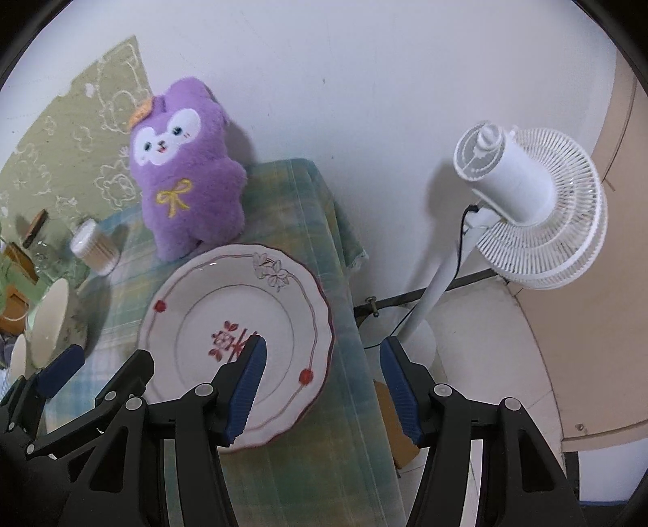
Question: Please report the distance between the lens and pixel 491,378.
Answer: 76.4cm

Question: Depth estimate for pixel 418,86, please.
Answer: 28.1cm

Question: What is the distance between pixel 271,277 and pixel 519,303, measured point to point?
Answer: 117.1cm

Question: In this picture, how far from the camera is pixel 487,309?
Answer: 91.3cm

Question: how far away is pixel 271,277 from the camera in this shot
Answer: 21.5cm

Question: Depth of pixel 400,225 from the viewer?
Answer: 55.5cm

